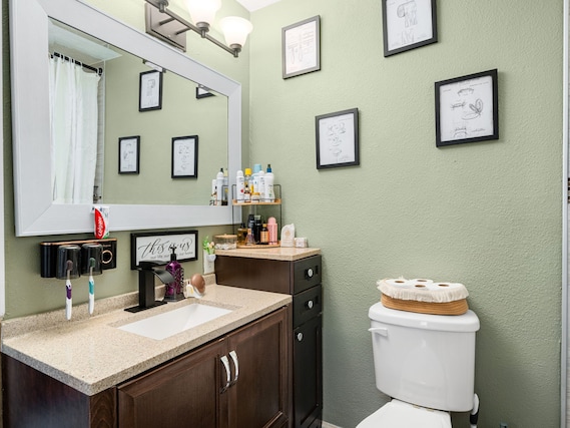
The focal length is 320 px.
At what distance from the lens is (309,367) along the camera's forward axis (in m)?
1.74

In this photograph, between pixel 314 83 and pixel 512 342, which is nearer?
pixel 512 342

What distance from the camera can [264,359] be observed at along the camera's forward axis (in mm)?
1386

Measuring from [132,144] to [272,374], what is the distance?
3.95 ft

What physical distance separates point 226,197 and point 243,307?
0.78 metres

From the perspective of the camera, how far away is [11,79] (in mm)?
1044

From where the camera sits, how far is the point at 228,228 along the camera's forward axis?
1987 millimetres

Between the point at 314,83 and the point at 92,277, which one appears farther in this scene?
the point at 314,83

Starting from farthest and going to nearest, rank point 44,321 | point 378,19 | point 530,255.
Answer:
1. point 378,19
2. point 530,255
3. point 44,321

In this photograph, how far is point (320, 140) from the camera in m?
1.88

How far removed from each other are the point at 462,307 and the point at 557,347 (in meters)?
0.38

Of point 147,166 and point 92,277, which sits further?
point 147,166

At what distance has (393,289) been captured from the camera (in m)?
1.46

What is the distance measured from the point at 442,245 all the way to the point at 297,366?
3.03 feet

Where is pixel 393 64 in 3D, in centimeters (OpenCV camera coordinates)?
(55, -77, 168)

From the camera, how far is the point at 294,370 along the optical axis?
1.60 m

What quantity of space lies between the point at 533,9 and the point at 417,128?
2.04 feet

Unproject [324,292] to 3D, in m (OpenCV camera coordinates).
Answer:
(0.23, 0.45, 1.90)

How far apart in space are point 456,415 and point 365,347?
0.48 m

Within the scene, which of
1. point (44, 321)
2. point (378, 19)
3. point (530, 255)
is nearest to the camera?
point (44, 321)

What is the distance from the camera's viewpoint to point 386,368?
4.77 feet

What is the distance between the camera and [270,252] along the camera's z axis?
5.77 ft

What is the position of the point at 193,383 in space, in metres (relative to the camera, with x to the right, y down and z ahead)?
(-0.29, 0.54, 1.03)
